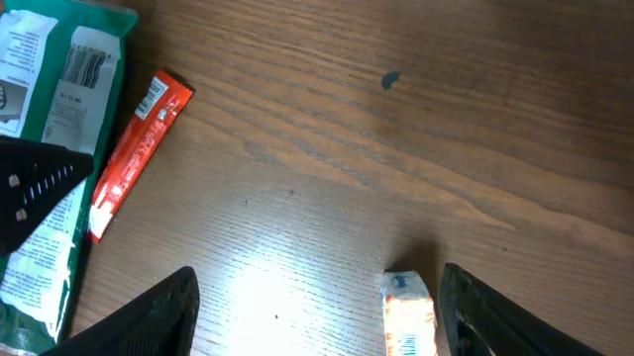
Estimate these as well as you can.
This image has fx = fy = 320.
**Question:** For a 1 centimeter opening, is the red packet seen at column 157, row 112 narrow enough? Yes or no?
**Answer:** no

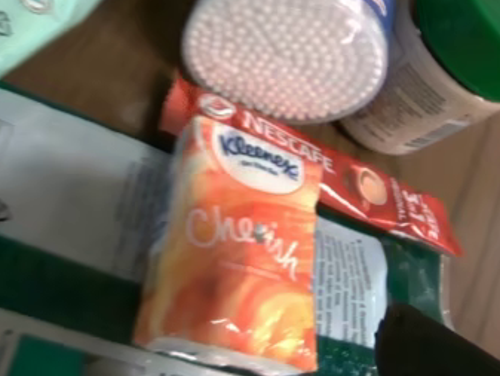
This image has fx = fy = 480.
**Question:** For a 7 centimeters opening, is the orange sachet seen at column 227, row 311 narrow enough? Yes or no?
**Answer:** yes

